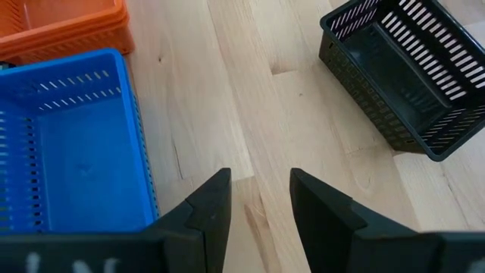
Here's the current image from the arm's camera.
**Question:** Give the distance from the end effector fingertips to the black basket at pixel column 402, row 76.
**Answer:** Distance is 250 millimeters.

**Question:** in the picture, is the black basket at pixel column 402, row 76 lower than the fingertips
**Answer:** No.

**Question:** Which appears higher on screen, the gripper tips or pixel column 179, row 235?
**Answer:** The gripper tips are higher in the camera image.

